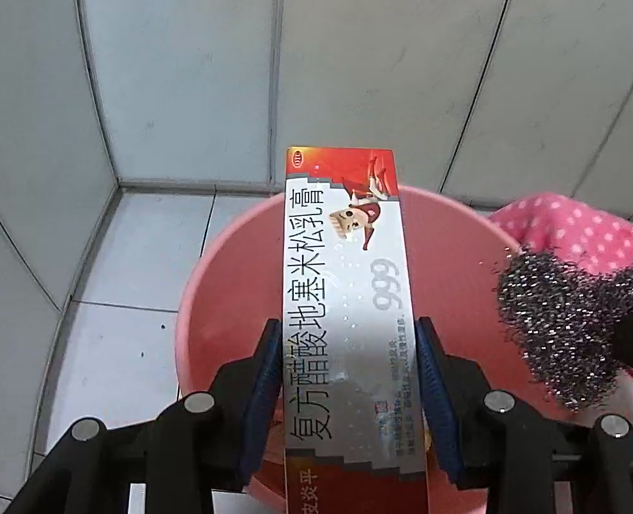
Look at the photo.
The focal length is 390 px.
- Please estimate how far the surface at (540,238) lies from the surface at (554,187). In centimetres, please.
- 76.6 centimetres
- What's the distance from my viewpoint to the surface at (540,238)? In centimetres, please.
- 26.5 centimetres
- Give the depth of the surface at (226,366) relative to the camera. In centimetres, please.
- 9.7 centimetres
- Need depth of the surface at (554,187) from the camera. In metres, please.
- 0.870 metres
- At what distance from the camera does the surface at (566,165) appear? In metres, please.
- 0.812 metres
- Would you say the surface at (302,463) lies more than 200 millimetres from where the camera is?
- No
